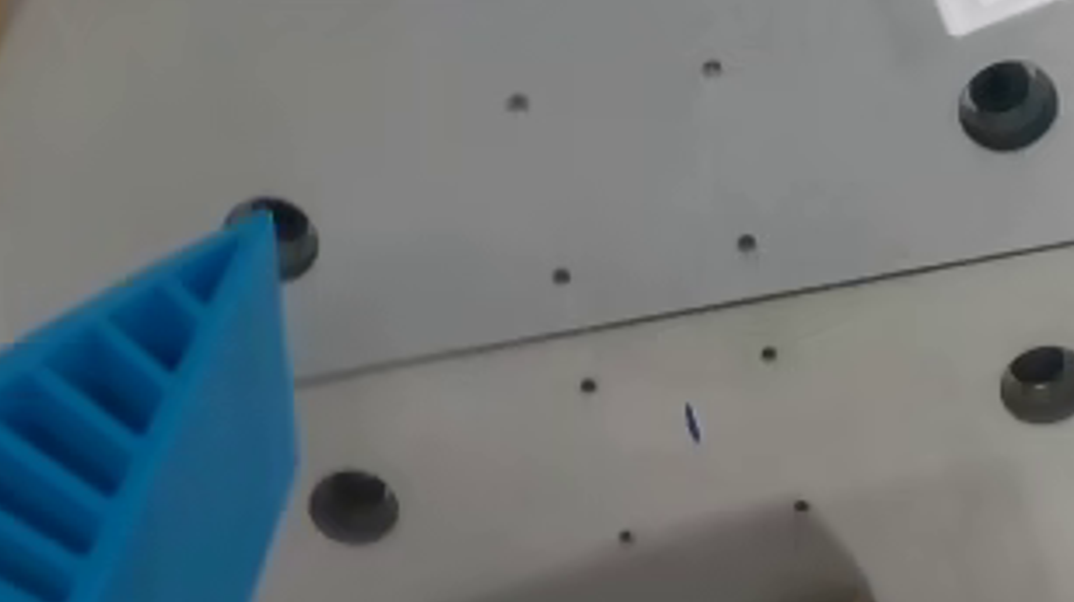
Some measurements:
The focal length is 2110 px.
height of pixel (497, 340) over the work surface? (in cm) 0.0 cm
